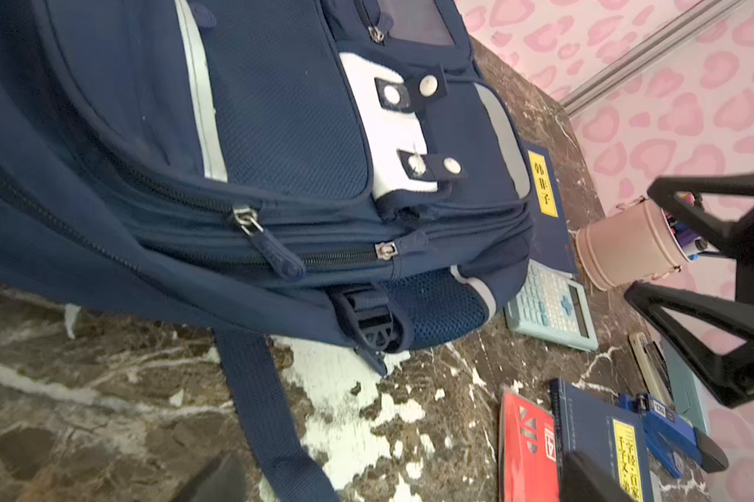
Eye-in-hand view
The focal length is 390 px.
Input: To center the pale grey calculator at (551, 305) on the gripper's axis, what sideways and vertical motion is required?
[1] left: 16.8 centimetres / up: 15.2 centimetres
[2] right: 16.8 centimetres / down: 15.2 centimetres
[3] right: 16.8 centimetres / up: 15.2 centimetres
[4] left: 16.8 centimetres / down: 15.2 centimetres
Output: [2] right: 16.8 centimetres / down: 15.2 centimetres
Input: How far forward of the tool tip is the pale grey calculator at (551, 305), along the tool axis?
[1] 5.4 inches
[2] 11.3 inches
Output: [2] 11.3 inches
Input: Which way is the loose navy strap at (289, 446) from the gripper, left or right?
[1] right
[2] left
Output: [2] left
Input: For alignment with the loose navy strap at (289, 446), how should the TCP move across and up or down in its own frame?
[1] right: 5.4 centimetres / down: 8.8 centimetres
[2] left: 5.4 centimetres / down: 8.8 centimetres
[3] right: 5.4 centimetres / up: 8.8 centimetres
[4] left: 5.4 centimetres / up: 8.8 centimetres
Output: [2] left: 5.4 centimetres / down: 8.8 centimetres
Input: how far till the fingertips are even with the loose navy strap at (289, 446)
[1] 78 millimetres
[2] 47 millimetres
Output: [1] 78 millimetres
